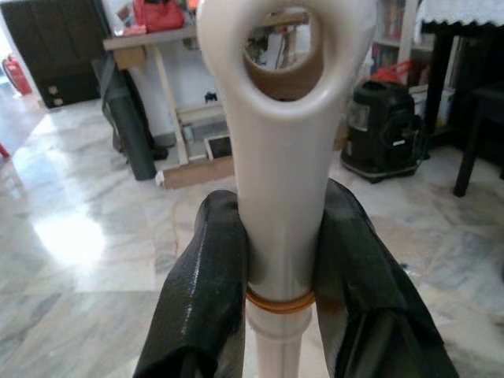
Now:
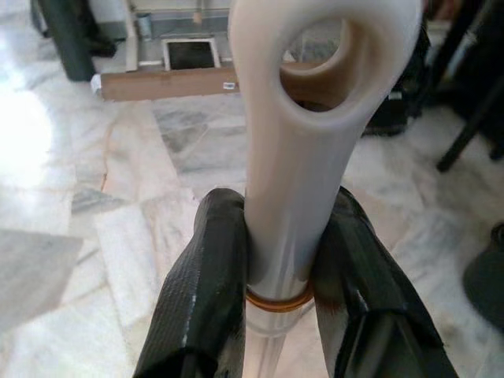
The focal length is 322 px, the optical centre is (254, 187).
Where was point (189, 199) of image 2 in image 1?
hidden
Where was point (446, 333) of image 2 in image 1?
[498, 324]
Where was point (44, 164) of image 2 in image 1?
[129, 241]
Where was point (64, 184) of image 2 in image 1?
[146, 253]
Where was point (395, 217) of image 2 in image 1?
[426, 237]
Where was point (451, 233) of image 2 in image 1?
[481, 242]
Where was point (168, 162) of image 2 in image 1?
hidden
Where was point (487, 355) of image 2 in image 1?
out of view
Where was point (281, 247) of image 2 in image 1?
moved
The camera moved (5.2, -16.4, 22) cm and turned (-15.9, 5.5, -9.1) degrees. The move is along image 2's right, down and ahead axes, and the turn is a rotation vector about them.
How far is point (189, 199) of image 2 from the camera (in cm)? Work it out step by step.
In image 1: hidden, so can't triangulate
Depth by eye ~ 104.9 cm
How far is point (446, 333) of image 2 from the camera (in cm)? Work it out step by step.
In image 1: (498, 324)
Lens distortion: small
Corrected for the turn = (498, 324) rotated by (15.9, -5.5, 9.1) degrees = (421, 252)
Parallax in y = 252 - 333 = -81 px
Pixels from centre = 252 - 187 = 65 px
Depth = (focal length * move down - pixels from centre * move ahead) / parallax = (322 * (-16.4) - 65 * 22) / (-81) = (-5280.8 - 1430) / (-81) = -6710.8 / (-81) = 82.8 cm
